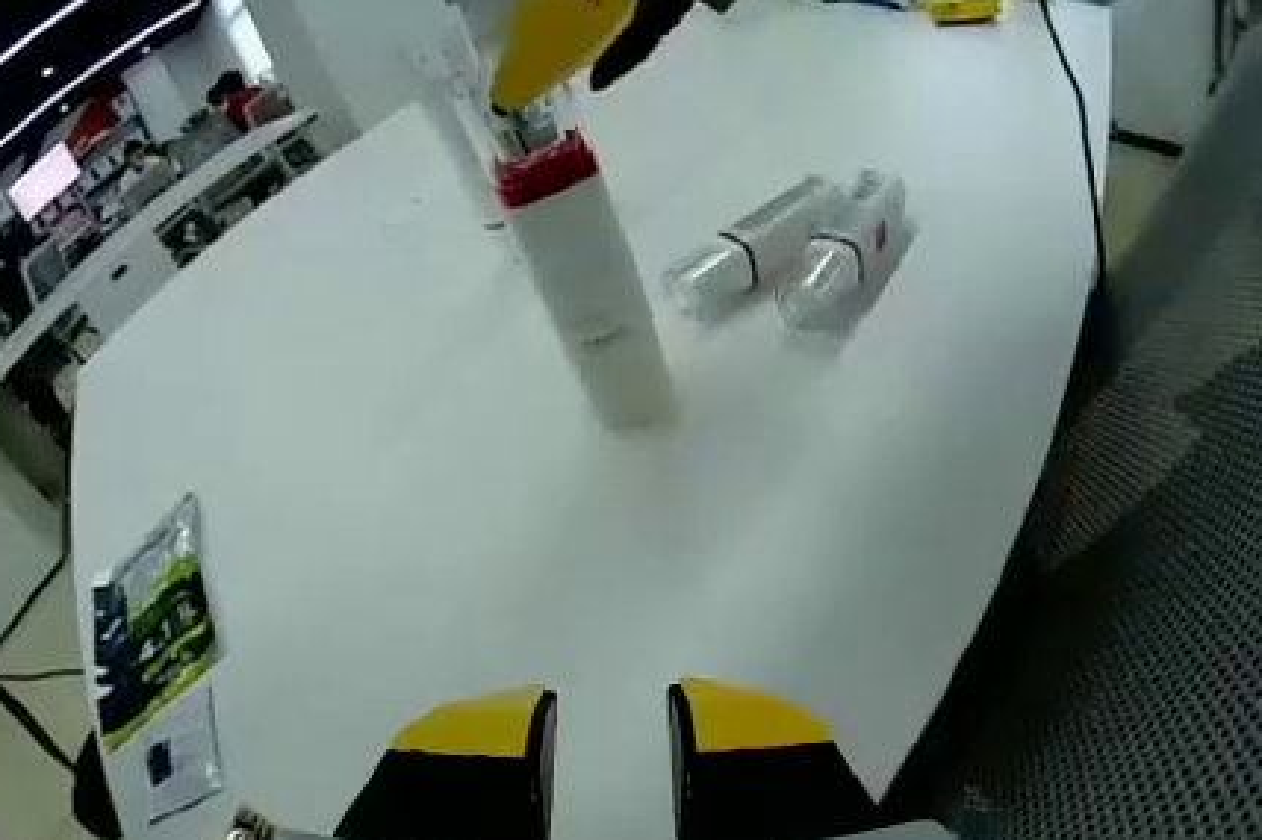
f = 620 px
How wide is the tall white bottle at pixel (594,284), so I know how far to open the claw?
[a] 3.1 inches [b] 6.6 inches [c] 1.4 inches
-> [c]
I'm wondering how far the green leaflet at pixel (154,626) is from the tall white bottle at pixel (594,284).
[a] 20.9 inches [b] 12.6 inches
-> [b]
